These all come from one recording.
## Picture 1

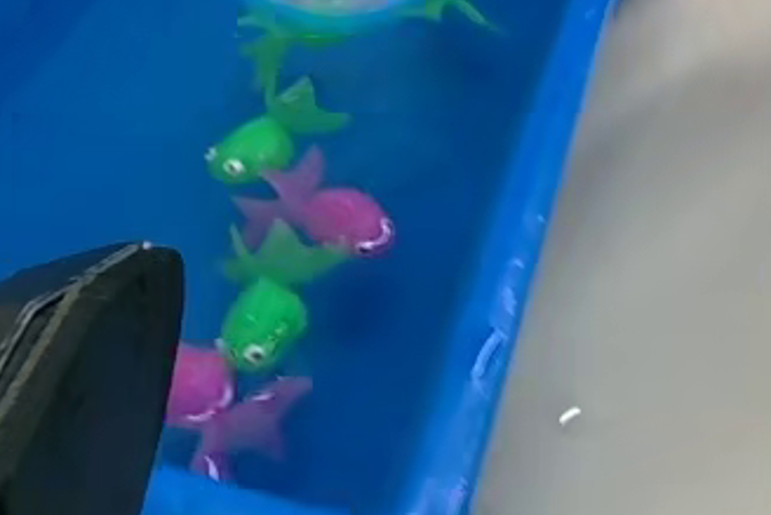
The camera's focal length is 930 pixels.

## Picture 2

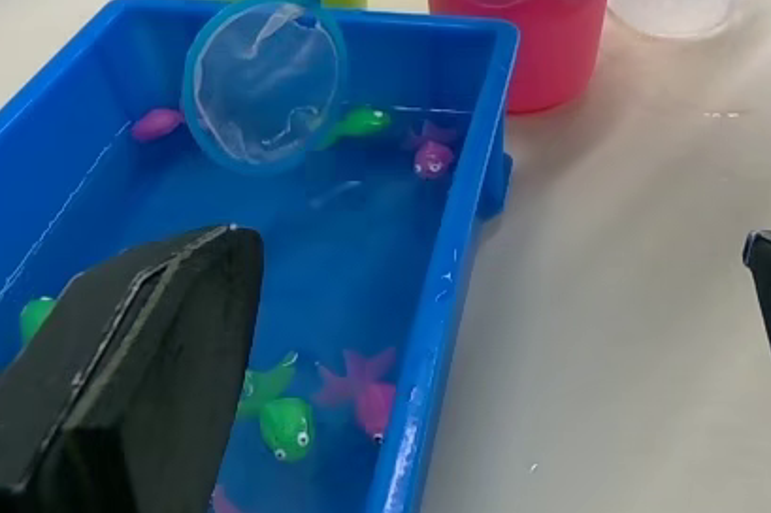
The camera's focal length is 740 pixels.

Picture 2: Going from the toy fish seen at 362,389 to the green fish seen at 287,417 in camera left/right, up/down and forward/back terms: 2.3 cm to the left, 0.5 cm down and 2.1 cm back.
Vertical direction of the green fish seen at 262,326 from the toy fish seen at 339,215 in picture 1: down
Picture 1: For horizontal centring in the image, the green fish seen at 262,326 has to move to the right.
